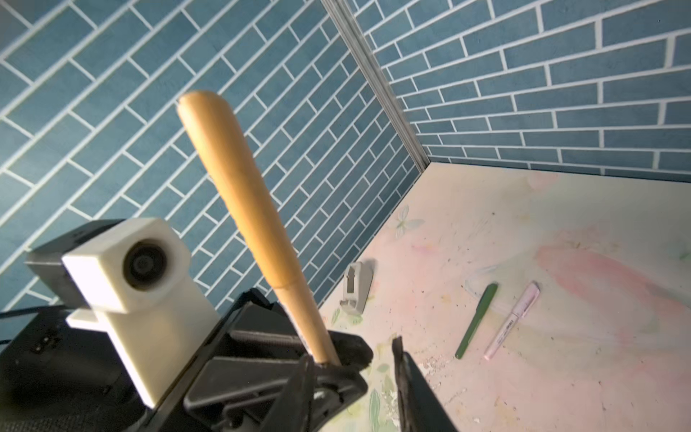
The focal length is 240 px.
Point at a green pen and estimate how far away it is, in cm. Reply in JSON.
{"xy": [490, 290], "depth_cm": 43.9}
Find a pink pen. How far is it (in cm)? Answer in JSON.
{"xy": [531, 293], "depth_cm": 39.9}
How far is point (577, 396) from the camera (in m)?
0.308
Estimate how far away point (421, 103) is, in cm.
63.6
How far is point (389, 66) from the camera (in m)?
0.614
